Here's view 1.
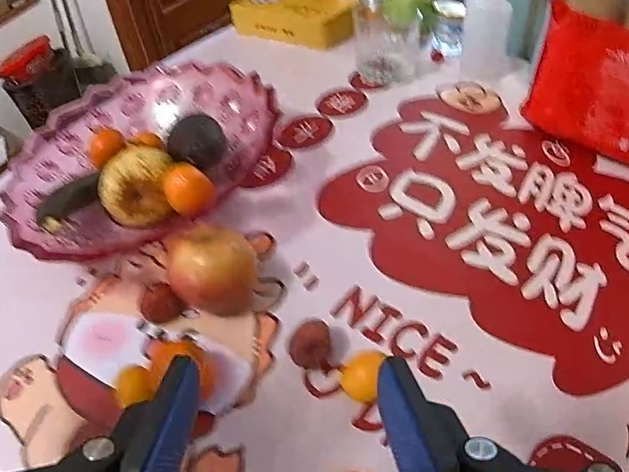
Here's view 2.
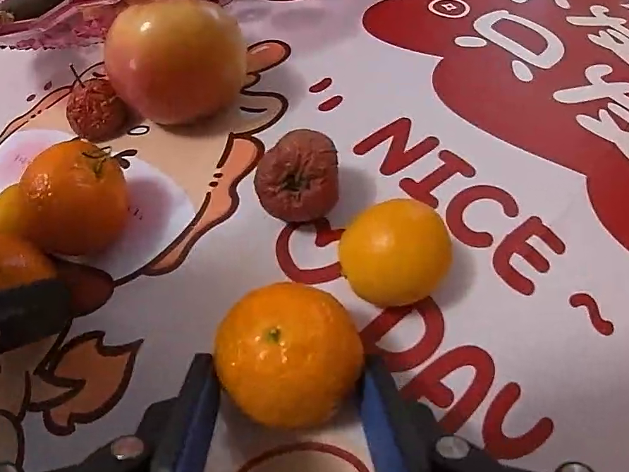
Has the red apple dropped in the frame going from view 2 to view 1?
yes
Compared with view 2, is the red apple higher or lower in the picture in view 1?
lower
